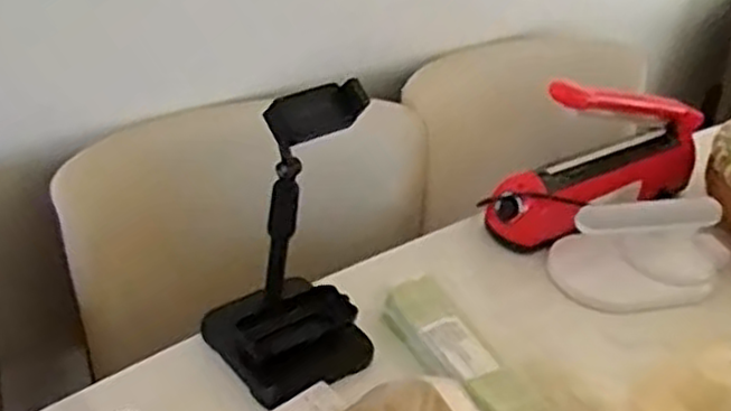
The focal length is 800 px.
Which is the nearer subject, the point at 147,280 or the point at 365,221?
the point at 147,280

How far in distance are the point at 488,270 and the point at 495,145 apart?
0.308 m

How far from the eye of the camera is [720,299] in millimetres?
882

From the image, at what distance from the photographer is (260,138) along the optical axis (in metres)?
0.878

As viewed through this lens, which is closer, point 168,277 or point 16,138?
point 16,138

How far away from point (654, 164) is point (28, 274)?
749 mm

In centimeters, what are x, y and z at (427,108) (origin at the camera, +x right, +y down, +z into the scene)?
(7.6, -12.6, 106.6)

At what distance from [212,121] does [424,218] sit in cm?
30.3

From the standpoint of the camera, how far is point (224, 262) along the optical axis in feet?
2.904

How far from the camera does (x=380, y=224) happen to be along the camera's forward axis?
3.214 ft

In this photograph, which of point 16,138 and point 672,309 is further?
point 672,309

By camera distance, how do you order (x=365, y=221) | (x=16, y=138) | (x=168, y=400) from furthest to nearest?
(x=365, y=221)
(x=16, y=138)
(x=168, y=400)

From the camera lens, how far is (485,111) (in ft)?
3.782

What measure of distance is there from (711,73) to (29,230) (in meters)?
1.272

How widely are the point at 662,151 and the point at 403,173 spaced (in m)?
0.316

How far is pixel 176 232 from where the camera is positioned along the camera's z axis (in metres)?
0.860

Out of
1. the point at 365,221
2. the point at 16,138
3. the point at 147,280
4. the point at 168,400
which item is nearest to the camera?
the point at 168,400

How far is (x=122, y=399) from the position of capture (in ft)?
2.078

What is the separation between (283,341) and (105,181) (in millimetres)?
269

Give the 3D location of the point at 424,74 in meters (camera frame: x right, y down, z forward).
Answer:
(0.073, -0.169, 1.063)

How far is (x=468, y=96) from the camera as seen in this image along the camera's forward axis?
112.8 centimetres

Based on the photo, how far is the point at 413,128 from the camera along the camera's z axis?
95.7 cm

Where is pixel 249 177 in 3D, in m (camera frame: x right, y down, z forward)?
(-0.130, -0.030, 0.877)
